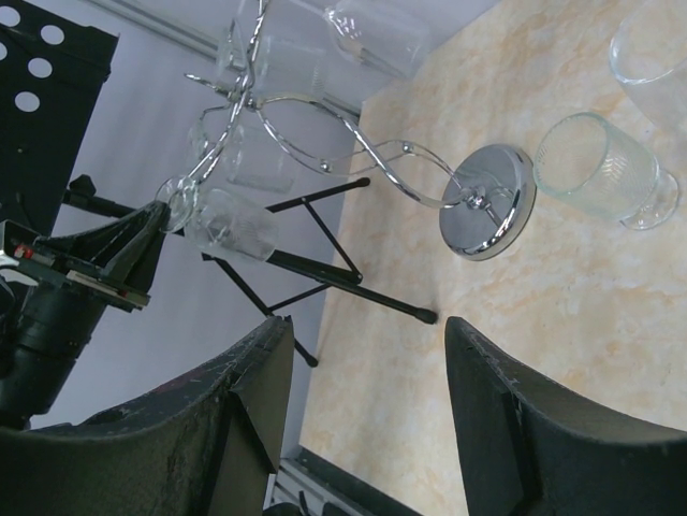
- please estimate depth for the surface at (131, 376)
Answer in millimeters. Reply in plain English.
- The surface at (131, 376) lies at roughly 785 mm from the camera.
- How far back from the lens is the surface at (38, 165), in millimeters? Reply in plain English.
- Looking through the camera, the surface at (38, 165) is about 541 mm away.
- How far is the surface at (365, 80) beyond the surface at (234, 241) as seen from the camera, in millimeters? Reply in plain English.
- Along the optical axis, the surface at (365, 80) lies beyond the surface at (234, 241) by 475 mm.
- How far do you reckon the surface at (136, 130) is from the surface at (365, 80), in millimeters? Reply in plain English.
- Measured point to point, the surface at (136, 130) and the surface at (365, 80) are 433 mm apart.
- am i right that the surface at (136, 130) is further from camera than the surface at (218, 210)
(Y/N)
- Y
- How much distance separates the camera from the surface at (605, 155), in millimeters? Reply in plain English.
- In camera coordinates, the surface at (605, 155) has a depth of 310 mm.
